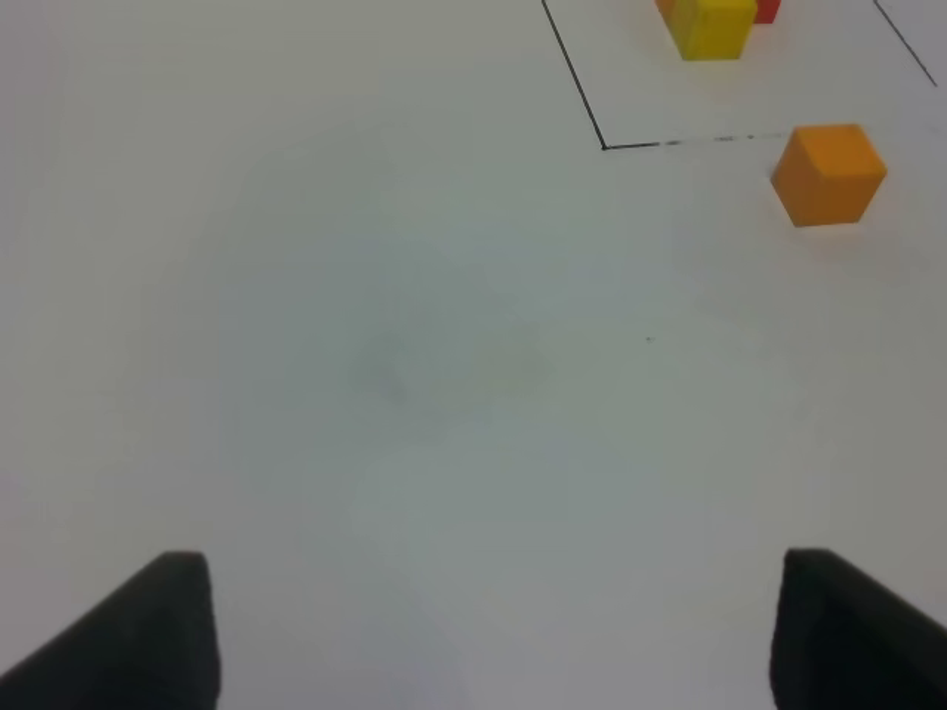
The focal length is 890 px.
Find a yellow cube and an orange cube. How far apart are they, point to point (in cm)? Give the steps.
Yellow cube: pixel (708, 28), depth ≈ 58.7 cm
Orange cube: pixel (830, 173), depth ≈ 48.3 cm
Difference across the image ≈ 12.2 cm
Depth difference = 58.7 - 48.3 = 10.4 cm
Straight-line distance = sqrt(difference across the image^2 + depth difference^2) = sqrt(12.2^2 + 10.4^2) = 16.0 cm
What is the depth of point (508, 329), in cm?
44.9
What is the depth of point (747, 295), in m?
0.477
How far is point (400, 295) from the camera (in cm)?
45.7
